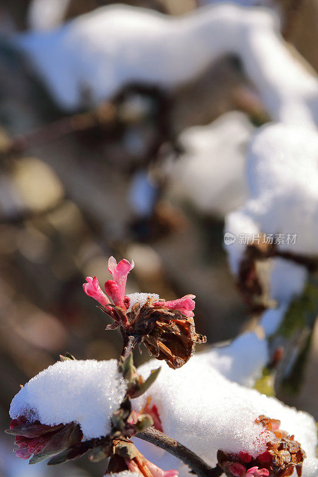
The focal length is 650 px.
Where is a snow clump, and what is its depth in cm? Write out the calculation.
Pixel: (73, 395)
Opposite edges: (12, 402), (125, 389)
Size in the image = sqrt((125 - 12)^2 + (402 - 389)^2) = 114 px
Physical size ≈ 3.2 cm
Distance = focal length * physical size / size in the image = 650 * 3.2 / 114 = 18.2 cm
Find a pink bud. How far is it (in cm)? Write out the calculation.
Pixel: (120, 275)
Opposite edges: (120, 260), (122, 304)
Size in the image = sqrt((122 - 120)^2 + (304 - 260)^2) = 44 px
Physical size ≈ 1.2 cm
Distance = focal length * physical size / size in the image = 650 * 1.2 / 44 = 17.7 cm
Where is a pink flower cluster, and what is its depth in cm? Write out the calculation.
Pixel: (120, 291)
Opposite edges: (86, 280), (194, 307)
Size in the image = sqrt((194 - 86)^2 + (307 - 280)^2) = 111 px
Physical size ≈ 3.0 cm
Distance = focal length * physical size / size in the image = 650 * 3.0 / 111 = 17.6 cm
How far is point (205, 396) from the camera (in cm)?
20.5
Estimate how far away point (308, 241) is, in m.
0.251
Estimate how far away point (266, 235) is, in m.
0.250
